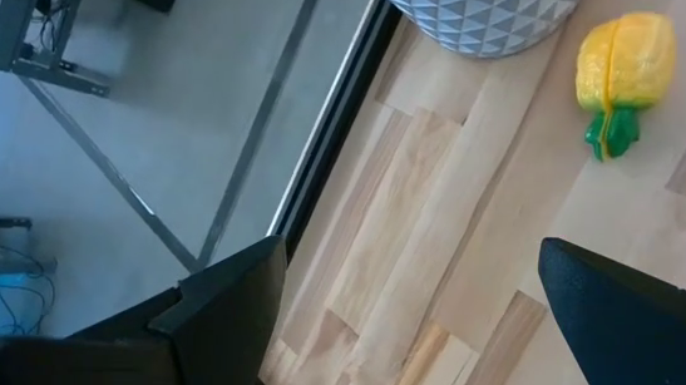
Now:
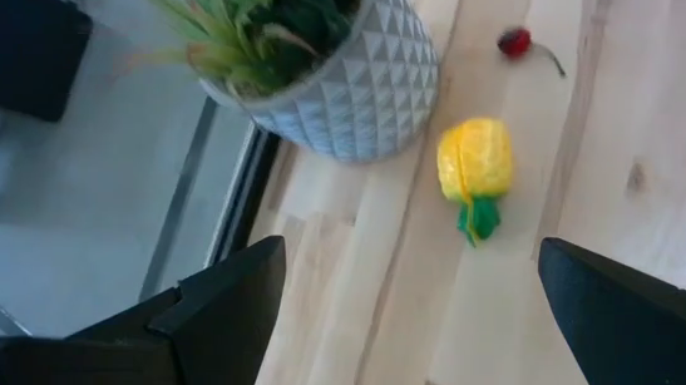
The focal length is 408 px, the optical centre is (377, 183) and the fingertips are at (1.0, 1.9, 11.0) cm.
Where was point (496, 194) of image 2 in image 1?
[645, 104]
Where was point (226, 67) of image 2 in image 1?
out of view
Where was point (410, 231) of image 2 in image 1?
[526, 139]
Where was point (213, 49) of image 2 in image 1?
out of view
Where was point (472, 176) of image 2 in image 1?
[620, 79]
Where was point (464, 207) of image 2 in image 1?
[599, 117]
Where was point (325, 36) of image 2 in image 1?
out of view
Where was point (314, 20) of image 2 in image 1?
out of view
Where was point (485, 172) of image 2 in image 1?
[639, 76]
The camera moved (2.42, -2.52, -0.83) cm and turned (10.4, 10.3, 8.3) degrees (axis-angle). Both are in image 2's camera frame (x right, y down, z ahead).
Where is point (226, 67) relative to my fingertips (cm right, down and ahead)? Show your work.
In image 1: out of view, so can't triangulate
Estimated depth ~ 21.2 cm
Right of the camera = (x - centre x) * depth / focal length = (226 - 377) * 21.2 / 408 = -7.8 cm
Down from the camera = (y - centre y) * depth / focal length = (67 - 183) * 21.2 / 408 = -6.0 cm
Offset = (right, down, depth) - fingertips = (-7.8, -6.0, 21.2) - (1.0, 1.9, 11.0) = (-8.8, -7.9, 10.2) cm
Between the fingers? no
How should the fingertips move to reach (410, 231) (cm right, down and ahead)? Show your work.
In image 1: (526, 139)
Lens distortion: small
Corrected for the turn = (526, 139) rotated by (-10.4, -10.3, -8.3) degrees = (444, 199)
Shift in x = 444 - 410 = 34 px
Pixels from centre = 444 - 377 = 67 px
Depth = (focal length * move right - pixels from centre * move ahead) / shift = (408 * 2.42 - 67 * (-0.83)) / 34 = (987.36 - (-55.61)) / 34 = 1042.97 / 34 = 30.7 cm
Right of the camera = (x - centre x) * depth / focal length = (410 - 377) * 30.7 / 408 = 2.5 cm
Down from the camera = (y - centre y) * depth / focal length = (231 - 183) * 30.7 / 408 = 3.6 cm
Offset = (right, down, depth) - fingertips = (2.5, 3.6, 30.7) - (1.0, 1.9, 11.0) = (1.5, 1.7, 19.7) cm
Between the fingers? no
